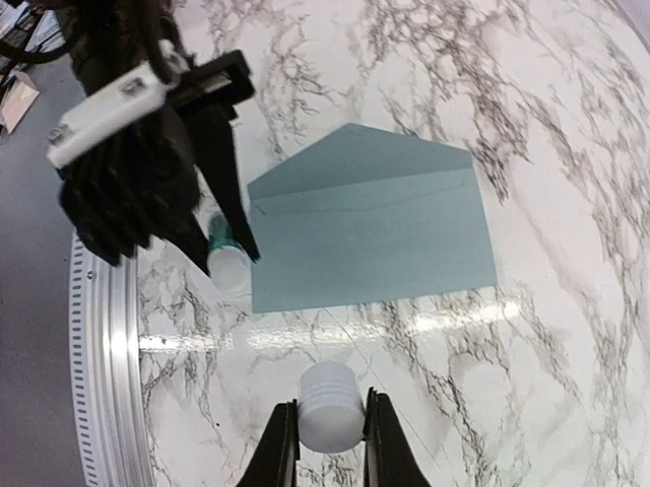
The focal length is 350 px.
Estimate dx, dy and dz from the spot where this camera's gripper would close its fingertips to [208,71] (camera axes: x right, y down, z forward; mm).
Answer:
(-48, -125, 42)

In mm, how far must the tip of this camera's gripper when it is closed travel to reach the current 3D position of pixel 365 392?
202

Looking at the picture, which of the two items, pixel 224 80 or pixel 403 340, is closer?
pixel 224 80

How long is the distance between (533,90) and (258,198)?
12.59 inches

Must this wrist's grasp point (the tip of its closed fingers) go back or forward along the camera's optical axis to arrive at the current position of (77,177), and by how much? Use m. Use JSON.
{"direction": "back", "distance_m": 0.026}

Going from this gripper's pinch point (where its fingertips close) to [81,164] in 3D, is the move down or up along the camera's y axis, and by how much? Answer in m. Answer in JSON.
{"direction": "up", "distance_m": 0.070}

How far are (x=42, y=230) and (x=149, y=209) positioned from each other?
51.4 cm

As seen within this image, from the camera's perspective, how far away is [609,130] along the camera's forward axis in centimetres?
27.8

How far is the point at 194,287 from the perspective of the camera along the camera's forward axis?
33.5 cm

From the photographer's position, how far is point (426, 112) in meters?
0.328

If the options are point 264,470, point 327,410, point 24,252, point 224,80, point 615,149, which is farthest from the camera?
point 24,252

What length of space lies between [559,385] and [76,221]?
1.131ft

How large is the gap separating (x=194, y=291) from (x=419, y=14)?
418 mm

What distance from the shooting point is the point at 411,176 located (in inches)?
12.37

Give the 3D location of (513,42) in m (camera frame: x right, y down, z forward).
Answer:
(0.236, -0.238, 0.327)

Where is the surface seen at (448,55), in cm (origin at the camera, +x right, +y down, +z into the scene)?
(14.9, -21.0, 34.0)

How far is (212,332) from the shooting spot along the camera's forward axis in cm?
32.0

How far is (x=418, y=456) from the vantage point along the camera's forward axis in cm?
25.3

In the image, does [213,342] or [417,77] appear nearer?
[213,342]

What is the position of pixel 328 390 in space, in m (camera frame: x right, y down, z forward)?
(0.003, 0.042, 0.092)

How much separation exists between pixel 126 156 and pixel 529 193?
1.068 feet

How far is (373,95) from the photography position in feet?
1.133

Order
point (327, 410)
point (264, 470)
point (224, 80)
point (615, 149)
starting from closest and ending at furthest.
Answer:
point (264, 470) < point (327, 410) < point (224, 80) < point (615, 149)

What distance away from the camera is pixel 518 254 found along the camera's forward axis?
0.276 m

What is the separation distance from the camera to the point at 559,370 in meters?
0.243

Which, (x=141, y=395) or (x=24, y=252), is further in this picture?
(x=24, y=252)

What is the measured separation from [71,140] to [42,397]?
0.495 meters
